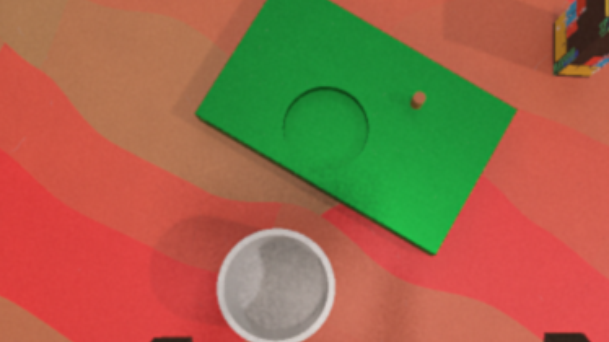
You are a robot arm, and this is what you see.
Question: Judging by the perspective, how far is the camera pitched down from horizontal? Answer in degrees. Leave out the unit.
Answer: 81

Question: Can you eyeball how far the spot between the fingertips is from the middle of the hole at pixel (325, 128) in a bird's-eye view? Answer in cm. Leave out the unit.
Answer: 8.3

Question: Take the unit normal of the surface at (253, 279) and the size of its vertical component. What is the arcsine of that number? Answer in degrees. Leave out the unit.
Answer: 90

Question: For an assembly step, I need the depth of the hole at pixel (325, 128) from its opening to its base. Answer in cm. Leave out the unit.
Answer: 0.7

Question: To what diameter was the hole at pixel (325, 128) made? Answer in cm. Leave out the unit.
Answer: 4.1

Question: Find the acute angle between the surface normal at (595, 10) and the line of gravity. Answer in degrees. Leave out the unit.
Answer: 90

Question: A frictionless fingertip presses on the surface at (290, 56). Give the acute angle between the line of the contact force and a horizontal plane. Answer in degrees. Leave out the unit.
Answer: 90

